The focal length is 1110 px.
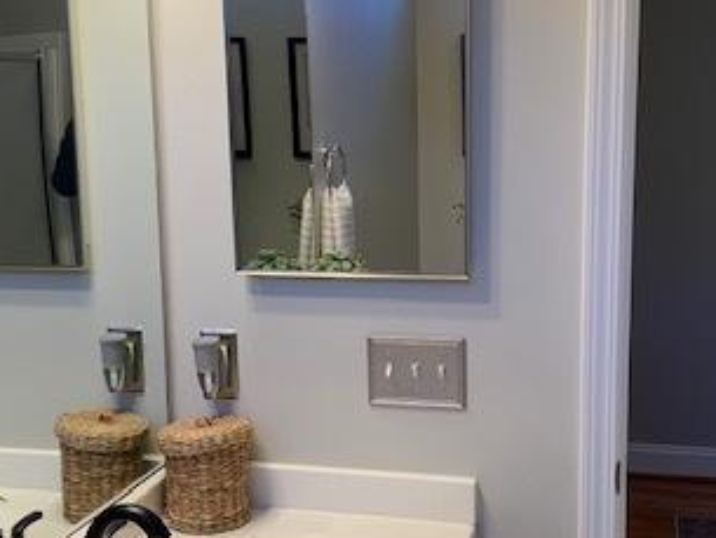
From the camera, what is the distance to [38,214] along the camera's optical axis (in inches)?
63.9

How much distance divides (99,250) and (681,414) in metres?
3.26

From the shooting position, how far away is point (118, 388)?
70.4 inches

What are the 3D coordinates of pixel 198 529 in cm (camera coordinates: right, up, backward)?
(-26, -42, -177)

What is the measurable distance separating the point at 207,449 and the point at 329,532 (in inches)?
9.7

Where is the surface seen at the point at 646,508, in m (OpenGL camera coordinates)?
(1.08, -0.90, -4.13)

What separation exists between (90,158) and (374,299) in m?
0.50

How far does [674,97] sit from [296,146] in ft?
9.24

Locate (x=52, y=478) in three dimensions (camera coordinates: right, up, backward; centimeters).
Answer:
(-44, -30, -160)

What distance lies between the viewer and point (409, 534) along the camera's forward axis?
178 centimetres

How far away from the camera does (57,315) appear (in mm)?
1655

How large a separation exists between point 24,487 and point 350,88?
0.78 metres

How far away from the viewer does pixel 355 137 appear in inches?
69.5

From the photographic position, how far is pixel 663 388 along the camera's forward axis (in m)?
4.44

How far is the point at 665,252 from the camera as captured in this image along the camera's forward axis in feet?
14.2

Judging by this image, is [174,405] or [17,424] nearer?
[17,424]

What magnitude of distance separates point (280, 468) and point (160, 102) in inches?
25.3

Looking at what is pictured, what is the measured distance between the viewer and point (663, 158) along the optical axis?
428cm

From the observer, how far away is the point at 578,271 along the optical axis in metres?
1.70
